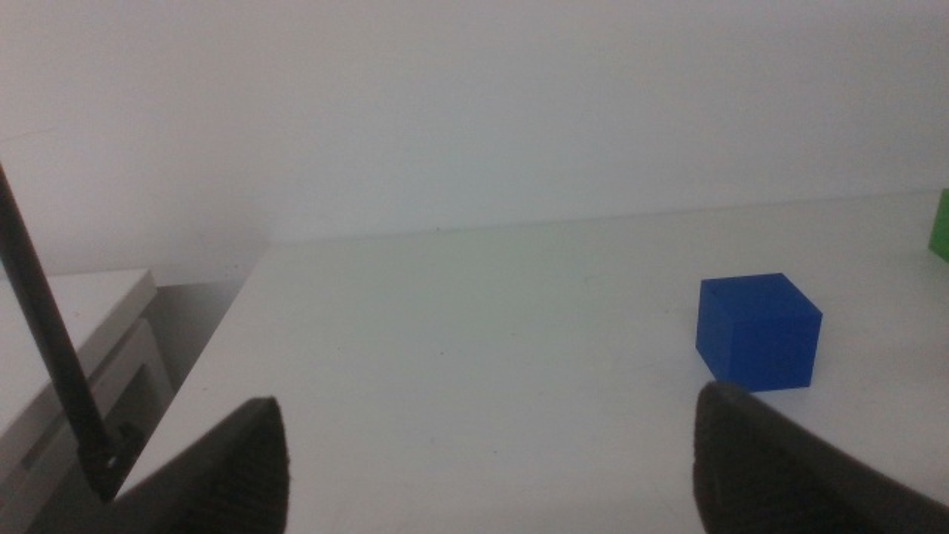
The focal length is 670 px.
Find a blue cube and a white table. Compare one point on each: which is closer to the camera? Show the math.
Blue cube: at (756, 330), depth ≈ 37.4 cm
White table: at (447, 387), depth ≈ 43.0 cm
Comparison: 37.4 < 43.0
Closer: blue cube
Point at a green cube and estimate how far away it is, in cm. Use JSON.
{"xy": [942, 227], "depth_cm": 52.7}
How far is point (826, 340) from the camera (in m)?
0.438
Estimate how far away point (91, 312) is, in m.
0.566
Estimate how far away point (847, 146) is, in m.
0.625
